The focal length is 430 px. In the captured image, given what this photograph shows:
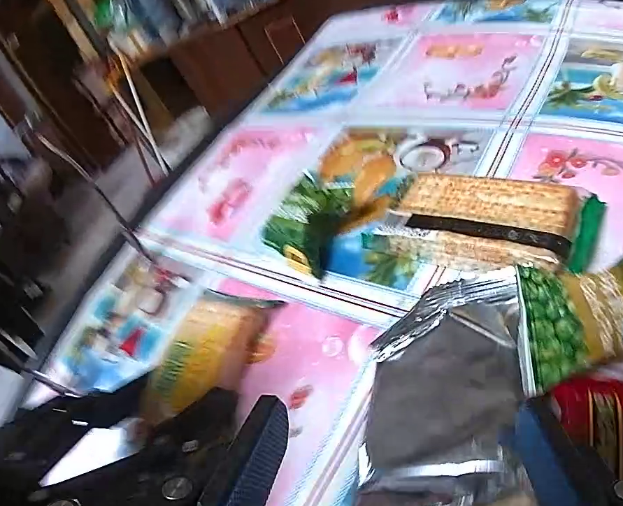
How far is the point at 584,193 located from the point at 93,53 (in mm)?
2305

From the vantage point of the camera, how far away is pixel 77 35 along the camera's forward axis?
1.774m

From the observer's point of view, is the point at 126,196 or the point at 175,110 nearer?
the point at 175,110

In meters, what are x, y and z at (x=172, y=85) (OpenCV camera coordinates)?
(-0.653, -0.751, 1.771)

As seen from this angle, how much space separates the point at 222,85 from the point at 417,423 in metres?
1.561

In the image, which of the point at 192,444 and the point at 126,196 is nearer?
the point at 192,444

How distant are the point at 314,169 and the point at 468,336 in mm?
192

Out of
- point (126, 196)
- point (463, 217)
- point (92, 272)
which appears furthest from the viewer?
point (126, 196)

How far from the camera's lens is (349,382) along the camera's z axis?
0.590 ft

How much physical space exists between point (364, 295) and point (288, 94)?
11.52 inches

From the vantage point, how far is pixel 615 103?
0.694 feet

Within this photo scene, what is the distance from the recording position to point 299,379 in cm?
19.4

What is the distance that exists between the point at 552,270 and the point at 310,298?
12.2 cm

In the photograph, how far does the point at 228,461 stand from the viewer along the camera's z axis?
0.084 meters

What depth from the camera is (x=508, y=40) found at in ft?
1.023

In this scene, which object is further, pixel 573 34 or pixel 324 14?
pixel 324 14

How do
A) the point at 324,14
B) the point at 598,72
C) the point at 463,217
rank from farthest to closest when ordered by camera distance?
1. the point at 324,14
2. the point at 598,72
3. the point at 463,217

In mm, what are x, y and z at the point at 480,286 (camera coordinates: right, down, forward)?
(64, 12, 155)

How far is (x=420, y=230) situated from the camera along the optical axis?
0.190 metres

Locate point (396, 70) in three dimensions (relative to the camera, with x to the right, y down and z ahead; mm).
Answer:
(70, -166, 357)

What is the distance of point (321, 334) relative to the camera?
205mm

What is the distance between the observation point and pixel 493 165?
8.83 inches

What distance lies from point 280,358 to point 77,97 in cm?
374.2
